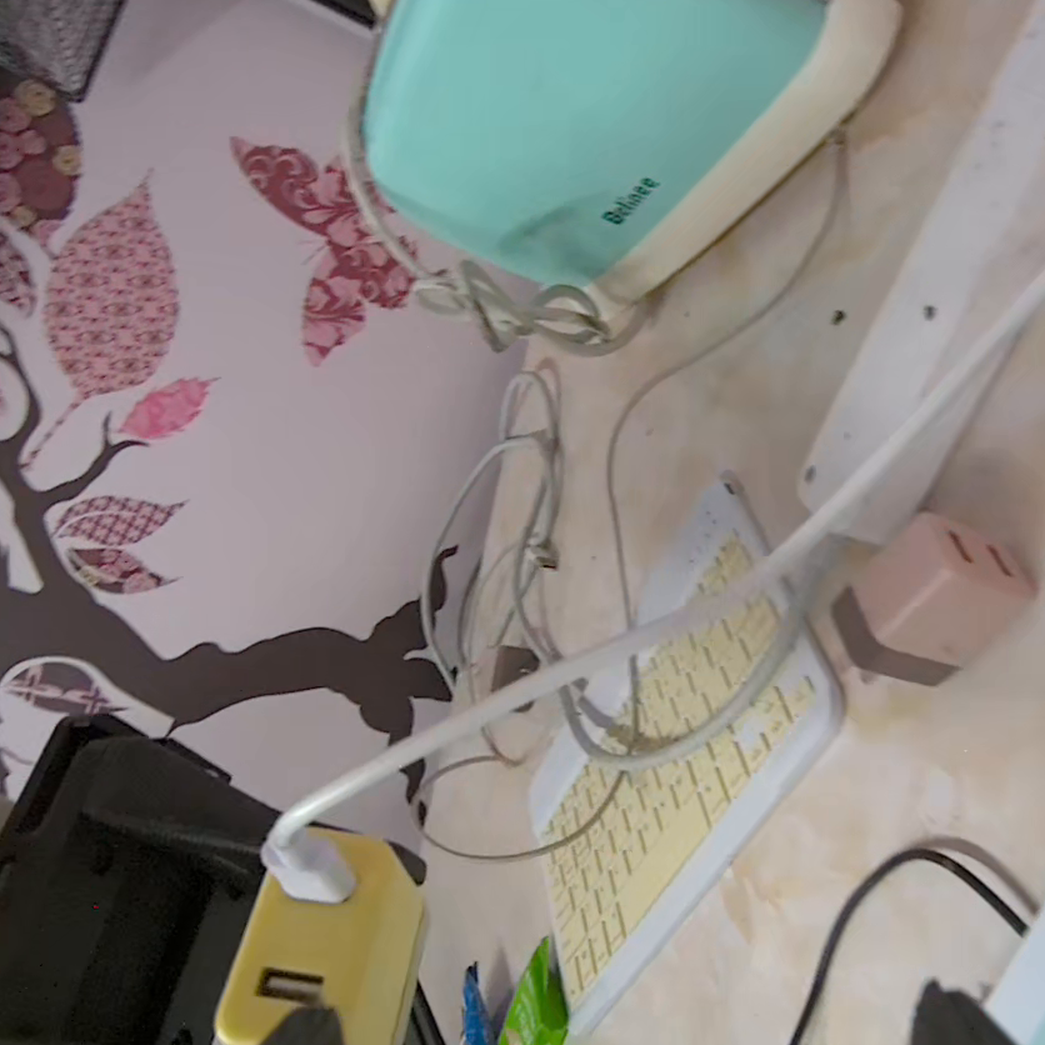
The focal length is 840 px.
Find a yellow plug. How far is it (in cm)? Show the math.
Position in the image: (319, 953)
Endpoints: (246, 927), (415, 980)
Size in pixels = √((415 − 246)² + (980 − 927)²) = 177 px
Real size ≈ 3.5 cm
Depth = focal length × real size ÷ size in pixels = 840 × 3.5 ÷ 177 = 16.6 cm
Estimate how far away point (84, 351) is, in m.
0.656
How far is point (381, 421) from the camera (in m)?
0.764
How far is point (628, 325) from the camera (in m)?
0.529
